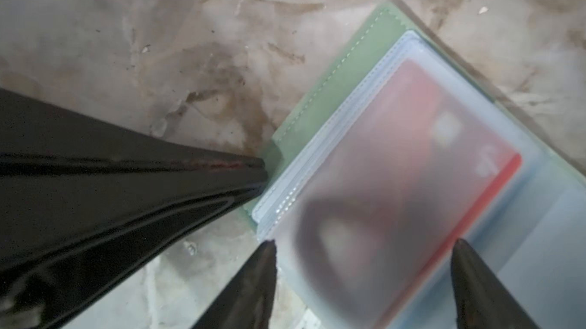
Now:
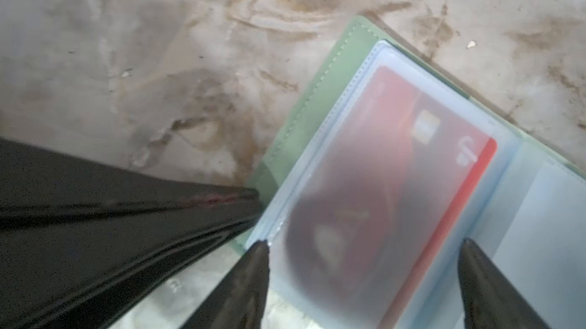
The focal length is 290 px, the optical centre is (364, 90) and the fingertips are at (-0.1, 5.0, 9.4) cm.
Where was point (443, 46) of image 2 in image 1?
[452, 13]
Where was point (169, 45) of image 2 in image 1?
[183, 21]
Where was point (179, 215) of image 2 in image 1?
[184, 177]
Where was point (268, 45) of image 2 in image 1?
[276, 18]
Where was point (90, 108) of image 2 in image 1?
[115, 82]
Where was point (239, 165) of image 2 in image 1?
[249, 136]
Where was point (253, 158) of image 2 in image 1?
[262, 129]
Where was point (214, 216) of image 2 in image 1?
[219, 181]
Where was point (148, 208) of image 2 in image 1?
[154, 167]
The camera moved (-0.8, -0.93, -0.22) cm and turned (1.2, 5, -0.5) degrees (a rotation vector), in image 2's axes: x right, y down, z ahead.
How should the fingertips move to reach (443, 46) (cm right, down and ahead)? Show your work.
Same point in image 1: (452, 13)
Lens distortion: small
Without the rotation = (452, 13) rotated by (-1.2, -5, 0.5) degrees = (425, 22)
Parallax in y = 22 - 46 = -24 px
Pixels from centre = 22 - 90 = -68 px
Depth = (focal length * move down - pixels from centre * move ahead) / parallax = (290 * (-0.93) - (-68) * (-0.22)) / (-24) = (-269.7 - 14.96) / (-24) = -284.66 / (-24) = 11.9 cm
Right of the camera = (x - centre x) * depth / focal length = (443 - 364) * 11.9 / 290 = 3.2 cm
Down from the camera = (y - centre y) * depth / focal length = (46 - 90) * 11.9 / 290 = -1.8 cm
From the fingertips = (right, down, depth) - fingertips = (3.2, -1.8, 11.9) - (-0.1, 5.0, 9.4) = (3.3, -6.8, 2.5) cm
Between the fingers? no
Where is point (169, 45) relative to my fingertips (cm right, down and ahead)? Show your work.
Same point in image 1: (183, 21)
Lens distortion: small
Without the rotation = (183, 21) rotated by (-1.2, -5, 0.5) degrees = (147, 22)
Parallax in y = 22 - 45 = -23 px
Pixels from centre = 22 - 90 = -68 px
Depth = (focal length * move down - pixels from centre * move ahead) / parallax = (290 * (-0.93) - (-68) * (-0.22)) / (-23) = (-269.7 - 14.96) / (-23) = -284.66 / (-23) = 12.4 cm
Right of the camera = (x - centre x) * depth / focal length = (169 - 364) * 12.4 / 290 = -8.3 cm
Down from the camera = (y - centre y) * depth / focal length = (45 - 90) * 12.4 / 290 = -1.9 cm
From the fingertips = (right, down, depth) - fingertips = (-8.3, -1.9, 12.4) - (-0.1, 5.0, 9.4) = (-8.2, -6.9, 3.0) cm
Between the fingers? no
